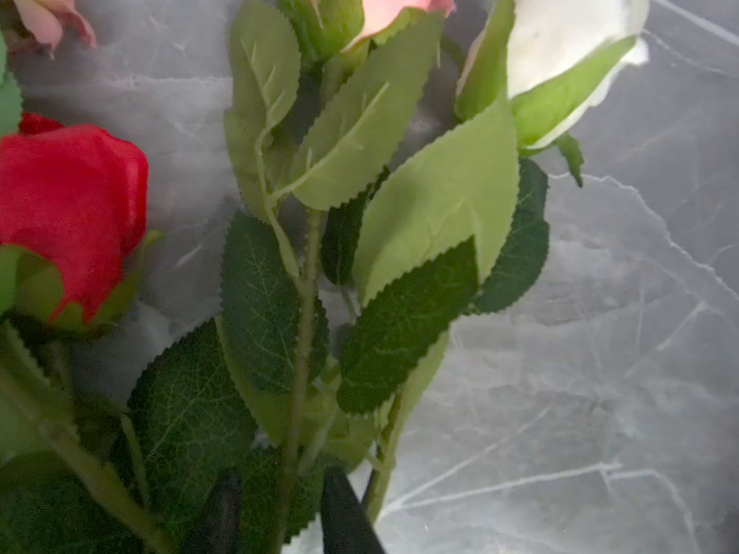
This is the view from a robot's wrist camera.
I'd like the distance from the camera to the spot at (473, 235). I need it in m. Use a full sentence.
The depth of the spot at (473, 235) is 0.101 m.
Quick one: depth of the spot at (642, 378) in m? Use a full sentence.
The depth of the spot at (642, 378) is 0.179 m.
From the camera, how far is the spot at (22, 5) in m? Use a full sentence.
In this image, the depth of the spot at (22, 5) is roughly 0.085 m.
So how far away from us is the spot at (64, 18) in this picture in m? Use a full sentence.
Measured from the camera, the spot at (64, 18) is 0.102 m away.
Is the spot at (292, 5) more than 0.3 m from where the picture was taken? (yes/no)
no
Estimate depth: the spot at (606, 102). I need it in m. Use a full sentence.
The picture puts the spot at (606, 102) at a depth of 0.192 m.
